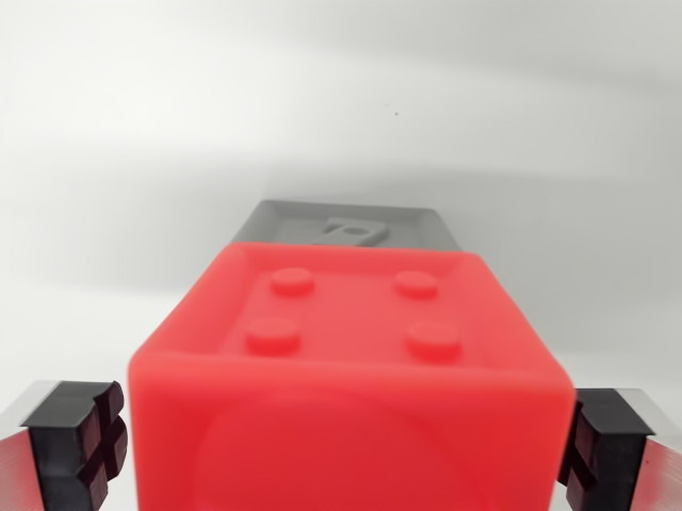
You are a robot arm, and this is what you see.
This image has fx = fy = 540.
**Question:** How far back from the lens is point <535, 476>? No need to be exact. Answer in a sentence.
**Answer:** The photo places point <535, 476> at a depth of 7 cm.

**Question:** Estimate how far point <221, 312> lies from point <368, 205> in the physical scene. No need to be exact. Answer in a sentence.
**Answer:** The distance separating point <368, 205> and point <221, 312> is roughly 9 cm.

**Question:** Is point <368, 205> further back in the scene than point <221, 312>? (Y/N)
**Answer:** Y

